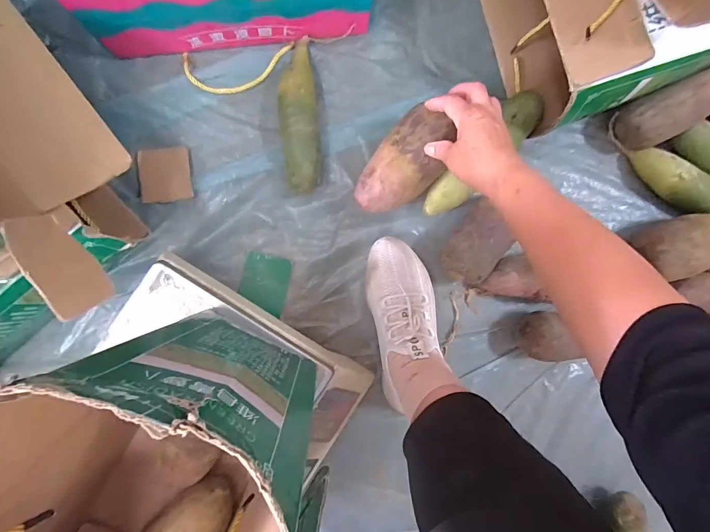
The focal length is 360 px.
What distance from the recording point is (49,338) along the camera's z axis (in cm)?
49.0

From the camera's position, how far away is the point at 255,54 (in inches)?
20.09

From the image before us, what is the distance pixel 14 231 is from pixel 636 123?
696 millimetres

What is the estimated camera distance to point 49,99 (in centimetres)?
36.2

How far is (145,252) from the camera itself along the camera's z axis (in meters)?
0.483

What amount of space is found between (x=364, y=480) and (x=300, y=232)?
1.211 ft

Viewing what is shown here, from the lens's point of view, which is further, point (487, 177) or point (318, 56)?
point (318, 56)

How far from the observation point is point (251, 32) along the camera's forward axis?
0.468 meters

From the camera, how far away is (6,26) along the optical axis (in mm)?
370

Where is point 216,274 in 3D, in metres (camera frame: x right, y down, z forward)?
(-0.186, 0.012, 0.491)

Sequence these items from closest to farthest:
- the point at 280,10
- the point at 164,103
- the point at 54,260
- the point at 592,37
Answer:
1. the point at 54,260
2. the point at 592,37
3. the point at 280,10
4. the point at 164,103

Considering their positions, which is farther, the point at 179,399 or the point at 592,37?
the point at 592,37

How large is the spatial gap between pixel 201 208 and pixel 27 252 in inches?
8.40

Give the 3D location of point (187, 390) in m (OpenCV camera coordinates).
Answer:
(-0.081, 0.060, 0.176)

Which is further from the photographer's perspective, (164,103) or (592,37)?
(164,103)

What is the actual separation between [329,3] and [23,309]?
0.484 meters

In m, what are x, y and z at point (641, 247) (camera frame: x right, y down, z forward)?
(0.402, -0.026, 0.499)

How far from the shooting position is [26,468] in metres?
0.191

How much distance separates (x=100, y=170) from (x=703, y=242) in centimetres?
72.1

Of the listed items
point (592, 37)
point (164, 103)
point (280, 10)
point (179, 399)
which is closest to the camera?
point (179, 399)

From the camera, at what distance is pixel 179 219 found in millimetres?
486

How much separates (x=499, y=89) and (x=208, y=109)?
411 millimetres

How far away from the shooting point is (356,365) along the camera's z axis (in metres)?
0.494
